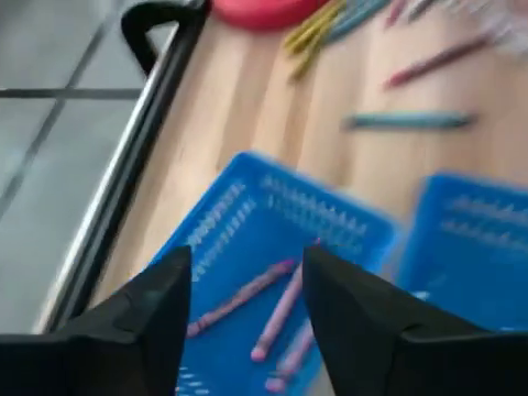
**Question:** Do I correct left or right to get aligned with the magenta crayon at (x=292, y=362)?
**Answer:** Right!

**Question:** Identify the one nearer the gripper fingertips: the red crayon at (x=452, y=54) or the pink crayon at (x=282, y=268).
**Answer:** I'd say the pink crayon.

**Question:** depth of the blue basket at (x=264, y=210)
**Answer:** The blue basket at (x=264, y=210) sits about 27.6 centimetres away.

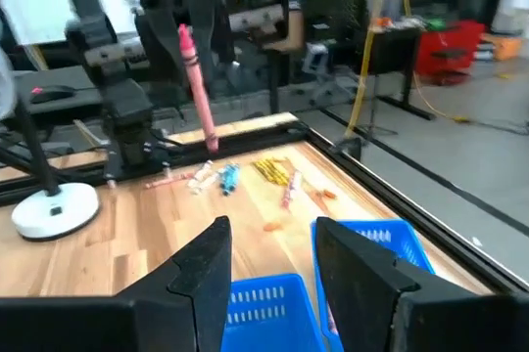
**Question:** Do I correct left or right to get aligned with the small blue basket at (x=391, y=233)?
**Answer:** Right!

**Question:** depth of the pink crayon at (x=186, y=43)
**Answer:** The pink crayon at (x=186, y=43) sits about 21.6 centimetres away.

